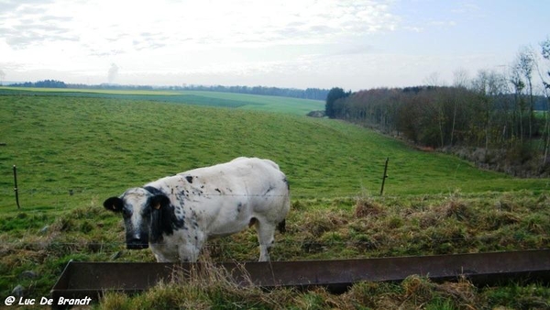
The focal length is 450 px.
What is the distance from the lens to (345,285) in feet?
20.8

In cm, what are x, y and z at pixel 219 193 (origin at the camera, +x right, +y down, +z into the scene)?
(-94, 65, 757)

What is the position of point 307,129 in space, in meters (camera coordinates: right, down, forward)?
(4.38, -3.39, 59.97)

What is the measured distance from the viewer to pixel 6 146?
30453 millimetres

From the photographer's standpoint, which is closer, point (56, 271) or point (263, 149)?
point (56, 271)

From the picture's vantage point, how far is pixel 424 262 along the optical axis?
6973mm

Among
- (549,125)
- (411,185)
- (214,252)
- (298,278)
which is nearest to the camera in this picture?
(298,278)

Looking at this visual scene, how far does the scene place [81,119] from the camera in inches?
1693

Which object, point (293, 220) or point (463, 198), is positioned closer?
point (293, 220)

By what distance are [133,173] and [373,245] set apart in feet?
68.2

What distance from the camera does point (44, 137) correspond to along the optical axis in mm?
34469

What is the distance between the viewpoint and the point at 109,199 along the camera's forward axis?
6527 millimetres

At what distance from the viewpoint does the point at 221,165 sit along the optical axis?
8.16 meters

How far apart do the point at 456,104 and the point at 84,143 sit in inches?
1649

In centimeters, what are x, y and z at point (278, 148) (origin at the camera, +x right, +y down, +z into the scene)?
(31, -66, 4272)

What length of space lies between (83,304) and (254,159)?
4055 mm

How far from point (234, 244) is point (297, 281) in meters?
2.77

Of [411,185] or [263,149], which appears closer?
[411,185]

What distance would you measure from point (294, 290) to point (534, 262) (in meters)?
3.99

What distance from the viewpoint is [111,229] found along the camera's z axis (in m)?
10.3

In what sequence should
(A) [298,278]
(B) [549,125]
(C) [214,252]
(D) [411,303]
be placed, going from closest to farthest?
1. (D) [411,303]
2. (A) [298,278]
3. (C) [214,252]
4. (B) [549,125]

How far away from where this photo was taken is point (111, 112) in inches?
1978

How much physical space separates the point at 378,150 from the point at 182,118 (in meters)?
22.7
